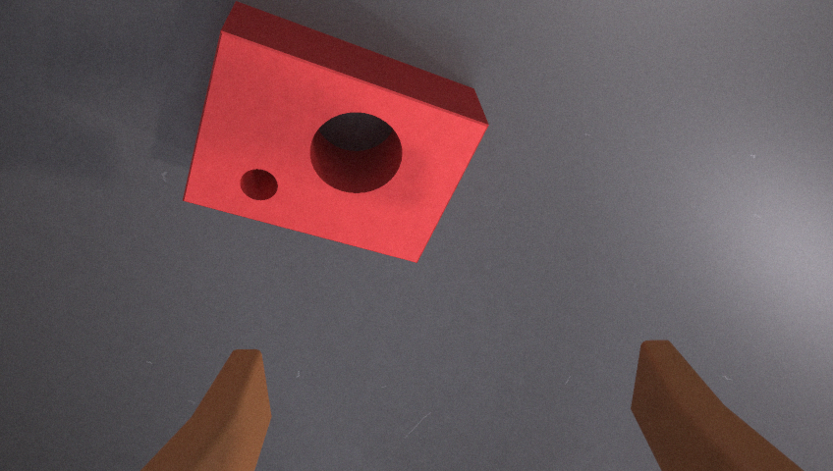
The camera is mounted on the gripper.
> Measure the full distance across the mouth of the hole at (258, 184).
about 1.0 centimetres
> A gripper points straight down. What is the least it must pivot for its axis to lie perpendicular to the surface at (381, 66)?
about 90 degrees
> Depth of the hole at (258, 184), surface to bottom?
about 1.3 centimetres
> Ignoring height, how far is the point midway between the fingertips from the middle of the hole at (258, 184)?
about 4.3 centimetres
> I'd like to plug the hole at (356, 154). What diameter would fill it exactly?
about 2.4 centimetres
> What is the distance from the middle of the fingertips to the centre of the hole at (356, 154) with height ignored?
about 2.0 centimetres
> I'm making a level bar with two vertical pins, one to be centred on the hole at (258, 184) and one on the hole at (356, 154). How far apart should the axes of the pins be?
about 2.8 centimetres
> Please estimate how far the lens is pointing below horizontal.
about 53 degrees
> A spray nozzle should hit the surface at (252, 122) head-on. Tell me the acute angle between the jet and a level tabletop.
about 90 degrees
